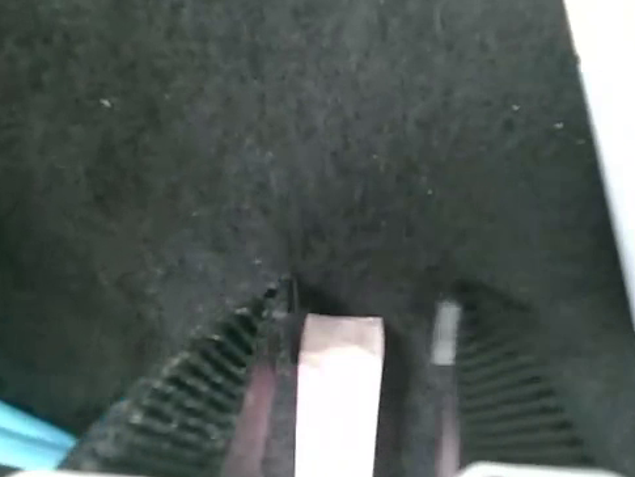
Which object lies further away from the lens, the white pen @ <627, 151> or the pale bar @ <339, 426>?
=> pale bar
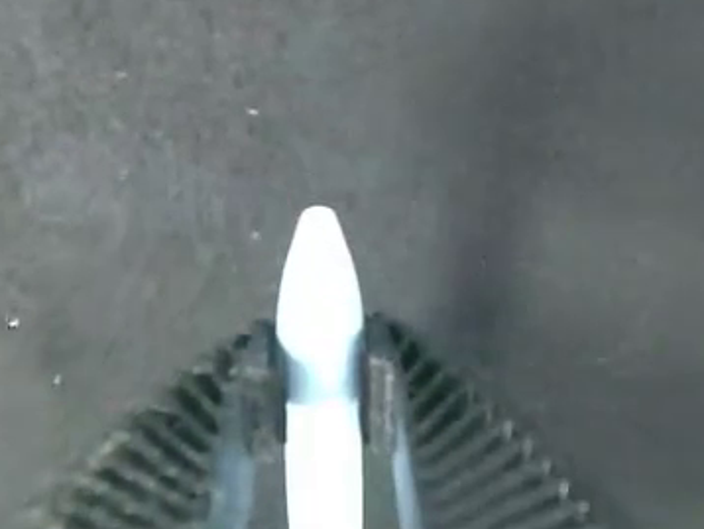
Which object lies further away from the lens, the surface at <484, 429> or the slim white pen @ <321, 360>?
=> slim white pen @ <321, 360>
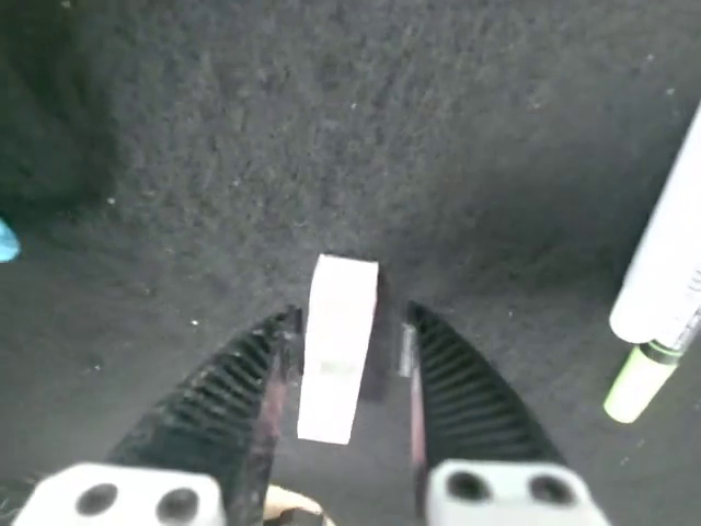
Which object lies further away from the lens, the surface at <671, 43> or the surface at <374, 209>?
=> surface at <374, 209>
